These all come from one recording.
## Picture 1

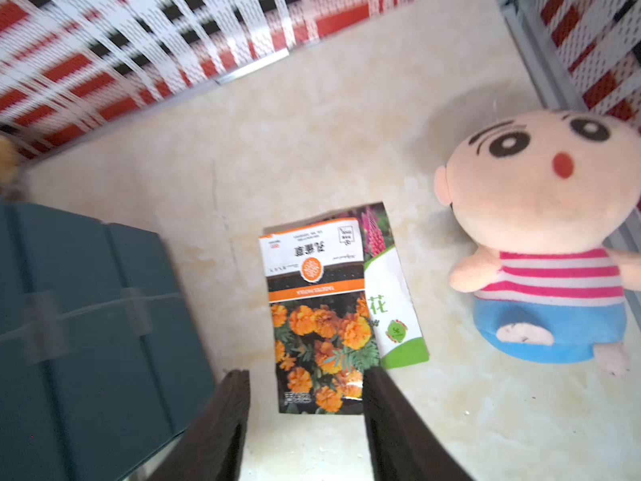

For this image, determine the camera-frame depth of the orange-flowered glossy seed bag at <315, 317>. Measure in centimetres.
27.7 centimeters
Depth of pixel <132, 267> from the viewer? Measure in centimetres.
25.4 centimeters
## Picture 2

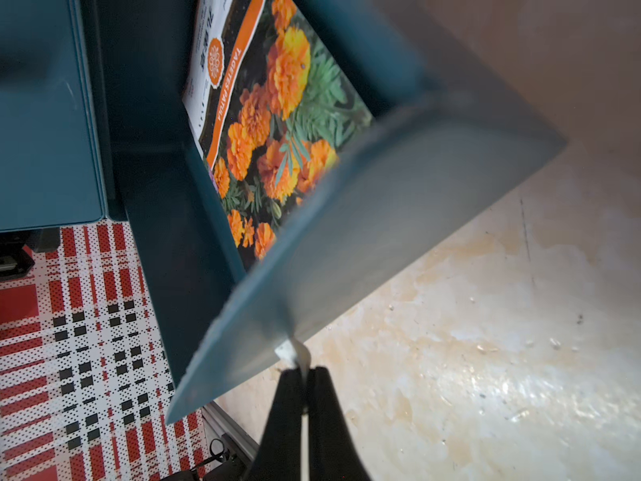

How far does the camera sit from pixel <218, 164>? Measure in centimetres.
15.9 centimeters
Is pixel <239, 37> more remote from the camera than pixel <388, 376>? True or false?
False
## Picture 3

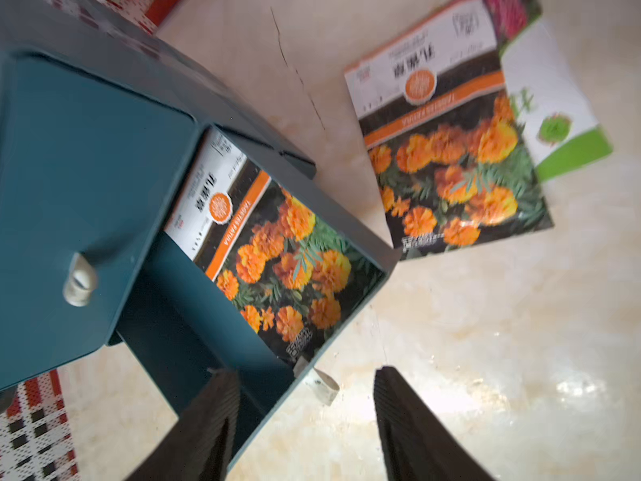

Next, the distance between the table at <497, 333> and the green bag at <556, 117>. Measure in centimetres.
15.5 centimeters
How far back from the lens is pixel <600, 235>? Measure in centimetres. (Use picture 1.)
18.8 centimeters
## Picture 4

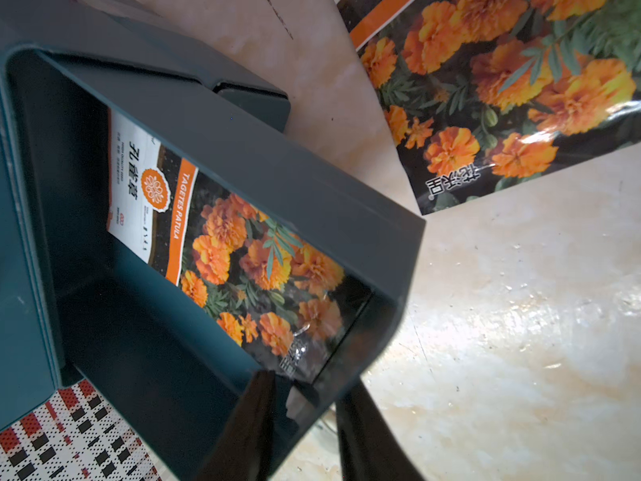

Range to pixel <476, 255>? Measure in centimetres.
17.2 centimeters
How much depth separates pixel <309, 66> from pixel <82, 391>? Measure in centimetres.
42.8 centimeters
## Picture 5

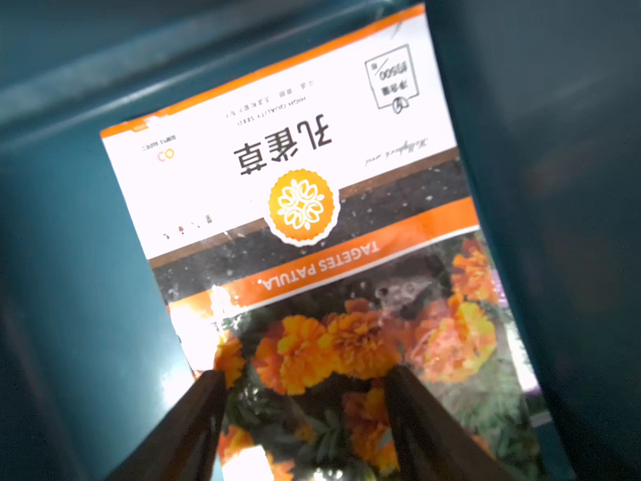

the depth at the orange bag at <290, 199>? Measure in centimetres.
9.1 centimeters
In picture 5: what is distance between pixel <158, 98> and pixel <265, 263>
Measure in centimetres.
6.9 centimeters
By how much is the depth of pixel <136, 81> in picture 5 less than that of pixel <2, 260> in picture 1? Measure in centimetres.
6.6 centimeters
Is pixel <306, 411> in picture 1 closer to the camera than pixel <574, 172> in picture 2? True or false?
False
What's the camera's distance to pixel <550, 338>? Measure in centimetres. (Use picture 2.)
12.8 centimeters
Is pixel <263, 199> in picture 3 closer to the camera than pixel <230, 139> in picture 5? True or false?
False
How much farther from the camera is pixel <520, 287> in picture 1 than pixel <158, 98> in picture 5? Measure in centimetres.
10.4 centimeters
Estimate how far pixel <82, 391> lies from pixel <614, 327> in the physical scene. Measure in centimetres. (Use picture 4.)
91.0 centimeters
